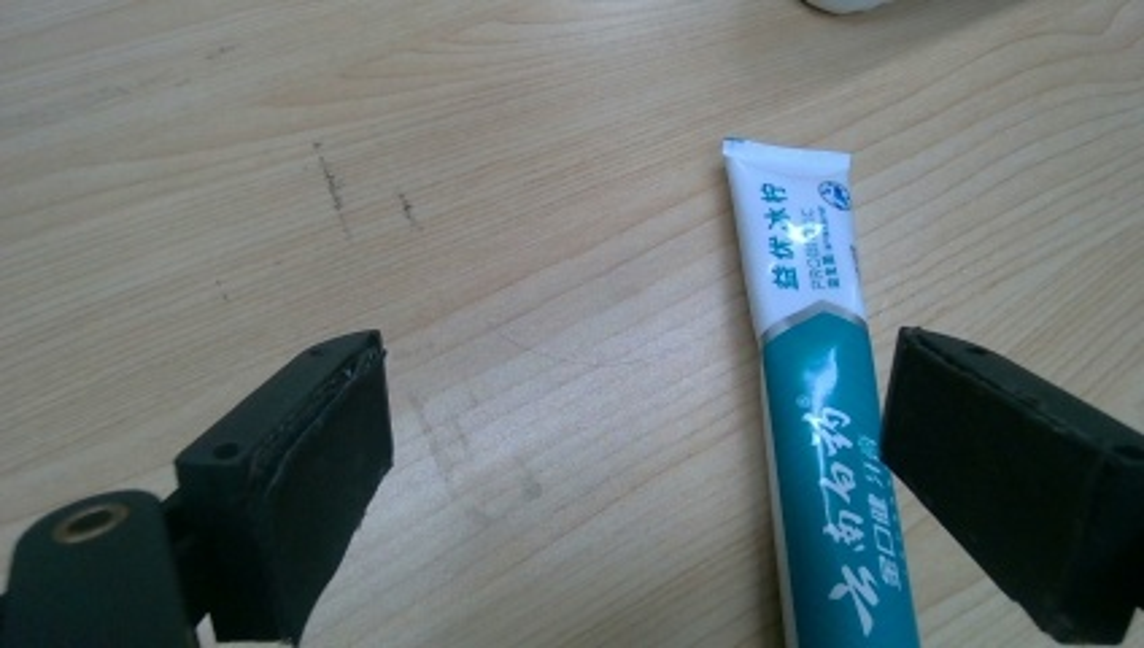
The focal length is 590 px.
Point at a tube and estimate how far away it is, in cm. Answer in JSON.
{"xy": [821, 436], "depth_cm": 15.3}
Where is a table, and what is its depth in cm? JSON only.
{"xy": [540, 203], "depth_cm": 20.0}
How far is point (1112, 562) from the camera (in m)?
0.06
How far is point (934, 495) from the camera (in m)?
0.09
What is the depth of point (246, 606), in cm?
6.5
